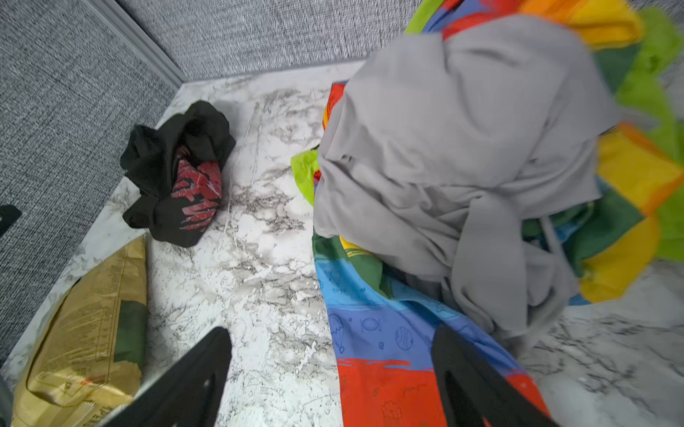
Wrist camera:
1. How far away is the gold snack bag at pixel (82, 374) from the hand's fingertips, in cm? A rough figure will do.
36 cm
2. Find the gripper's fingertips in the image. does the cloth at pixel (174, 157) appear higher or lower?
higher
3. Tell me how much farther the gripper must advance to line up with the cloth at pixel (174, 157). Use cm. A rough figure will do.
32 cm
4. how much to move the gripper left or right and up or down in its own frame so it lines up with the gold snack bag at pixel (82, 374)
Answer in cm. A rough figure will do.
left: 28 cm, down: 20 cm
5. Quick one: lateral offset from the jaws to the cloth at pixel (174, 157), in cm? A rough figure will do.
left: 25 cm
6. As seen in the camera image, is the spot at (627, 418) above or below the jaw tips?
below
